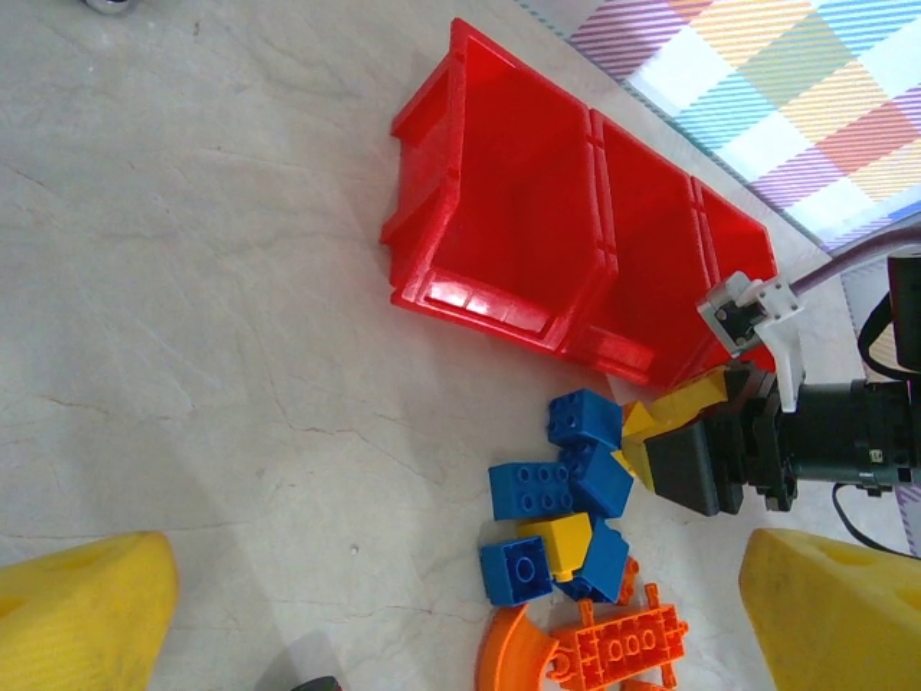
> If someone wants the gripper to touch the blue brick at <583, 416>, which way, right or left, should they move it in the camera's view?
Right
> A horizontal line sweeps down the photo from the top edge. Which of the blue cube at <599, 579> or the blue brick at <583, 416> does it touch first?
The blue brick
